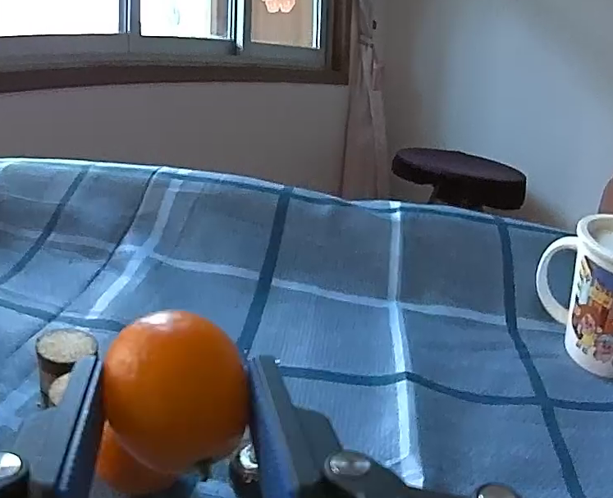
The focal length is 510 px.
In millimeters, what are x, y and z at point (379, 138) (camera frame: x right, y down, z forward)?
(388, -554, 2517)

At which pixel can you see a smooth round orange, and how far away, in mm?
(175, 386), 104 mm

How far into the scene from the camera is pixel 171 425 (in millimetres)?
103

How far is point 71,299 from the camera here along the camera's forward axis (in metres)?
0.340

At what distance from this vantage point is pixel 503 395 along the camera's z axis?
0.301 metres

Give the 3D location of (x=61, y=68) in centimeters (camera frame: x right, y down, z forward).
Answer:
(-65.9, -51.2, 121.1)

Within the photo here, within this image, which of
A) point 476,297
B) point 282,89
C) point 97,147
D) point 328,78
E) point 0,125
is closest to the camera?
point 476,297

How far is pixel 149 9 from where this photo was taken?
1524 millimetres

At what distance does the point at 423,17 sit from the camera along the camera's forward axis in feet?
7.909

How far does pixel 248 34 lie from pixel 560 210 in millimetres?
1684

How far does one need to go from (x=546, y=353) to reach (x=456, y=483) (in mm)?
175

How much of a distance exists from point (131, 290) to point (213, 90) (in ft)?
4.991

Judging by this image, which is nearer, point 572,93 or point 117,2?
point 117,2

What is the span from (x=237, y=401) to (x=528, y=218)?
2571mm

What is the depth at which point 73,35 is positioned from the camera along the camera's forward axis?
127.1 cm

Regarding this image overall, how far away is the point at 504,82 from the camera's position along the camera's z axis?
2284 millimetres

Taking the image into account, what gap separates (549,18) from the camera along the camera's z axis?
2045 millimetres

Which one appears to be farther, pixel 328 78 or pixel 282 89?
pixel 328 78
